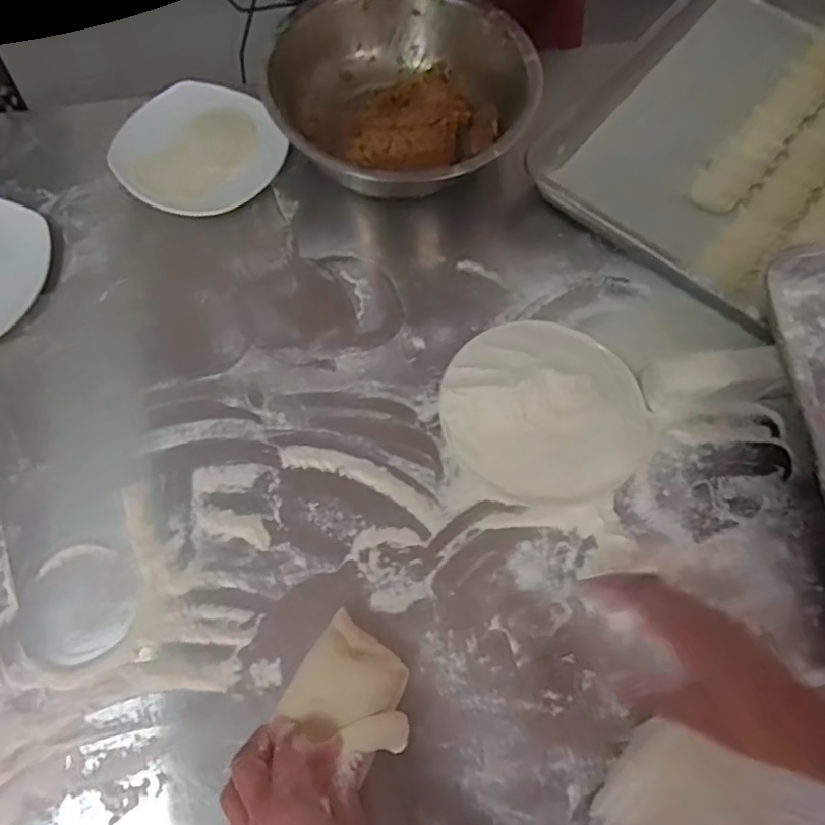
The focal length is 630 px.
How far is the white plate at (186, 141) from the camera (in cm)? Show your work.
Edge pixels: (107, 150), (288, 150)
Real span ≈ 20.4 cm
Span in the image = 288 - 107 = 181 px
Depth = focal length · real span / span in the image = 630 · 20.4 / 181 = 71.0 cm
